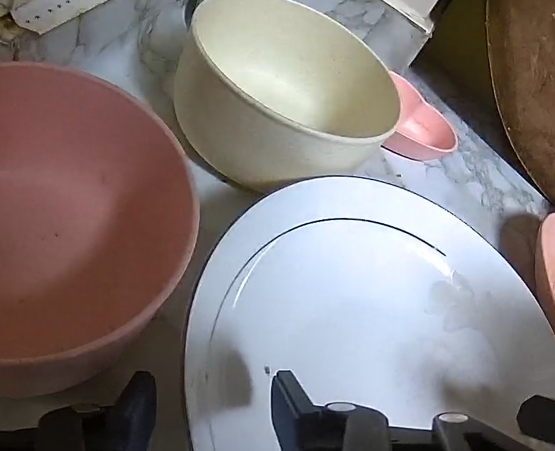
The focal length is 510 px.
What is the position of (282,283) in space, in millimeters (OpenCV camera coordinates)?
(2, 22, 196)

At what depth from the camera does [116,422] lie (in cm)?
9.4

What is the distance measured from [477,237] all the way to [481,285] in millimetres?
25

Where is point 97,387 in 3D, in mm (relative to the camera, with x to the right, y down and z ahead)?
(-63, 57, 169)

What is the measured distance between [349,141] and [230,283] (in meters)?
0.084

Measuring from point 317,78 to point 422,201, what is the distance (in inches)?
4.03

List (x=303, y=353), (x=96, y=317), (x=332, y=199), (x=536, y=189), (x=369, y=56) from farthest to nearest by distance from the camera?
1. (x=536, y=189)
2. (x=369, y=56)
3. (x=332, y=199)
4. (x=303, y=353)
5. (x=96, y=317)

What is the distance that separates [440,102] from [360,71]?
0.541ft

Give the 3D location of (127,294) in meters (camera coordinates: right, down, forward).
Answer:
(-0.052, 0.024, 0.173)

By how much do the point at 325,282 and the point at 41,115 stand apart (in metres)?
0.132

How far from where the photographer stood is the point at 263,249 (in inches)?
7.59

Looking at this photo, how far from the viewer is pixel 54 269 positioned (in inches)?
7.19

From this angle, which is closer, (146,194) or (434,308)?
(146,194)

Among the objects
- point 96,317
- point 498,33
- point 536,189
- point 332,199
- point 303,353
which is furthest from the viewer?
point 536,189

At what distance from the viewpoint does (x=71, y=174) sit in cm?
19.6

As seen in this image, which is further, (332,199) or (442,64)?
(442,64)

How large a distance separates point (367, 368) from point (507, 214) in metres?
0.215

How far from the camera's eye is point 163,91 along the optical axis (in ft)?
0.903

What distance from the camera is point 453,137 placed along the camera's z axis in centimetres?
34.2

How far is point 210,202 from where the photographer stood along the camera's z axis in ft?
0.798

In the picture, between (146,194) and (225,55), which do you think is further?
(225,55)

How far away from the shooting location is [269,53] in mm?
293

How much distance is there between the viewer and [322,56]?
292mm
